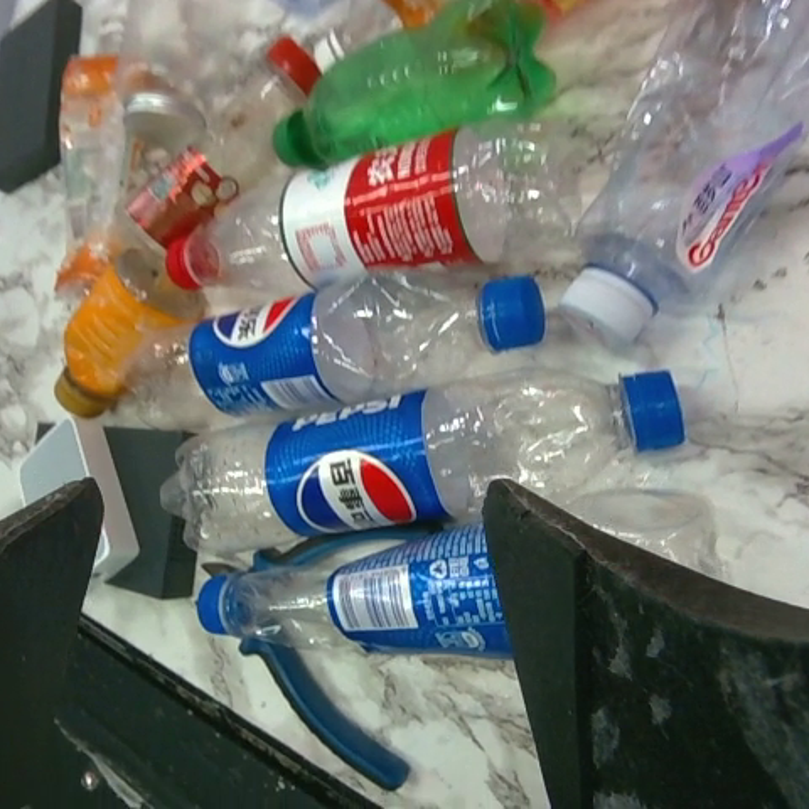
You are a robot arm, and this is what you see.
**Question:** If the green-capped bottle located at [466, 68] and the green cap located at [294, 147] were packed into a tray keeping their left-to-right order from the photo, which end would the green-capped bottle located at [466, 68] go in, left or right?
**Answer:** Right.

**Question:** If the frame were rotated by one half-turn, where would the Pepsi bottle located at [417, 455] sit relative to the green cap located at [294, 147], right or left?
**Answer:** Left.

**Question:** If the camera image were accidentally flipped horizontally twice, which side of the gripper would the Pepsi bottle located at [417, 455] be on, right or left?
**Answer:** Right.

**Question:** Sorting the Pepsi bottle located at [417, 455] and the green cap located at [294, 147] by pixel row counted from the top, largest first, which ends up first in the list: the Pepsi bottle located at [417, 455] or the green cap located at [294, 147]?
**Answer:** The Pepsi bottle.

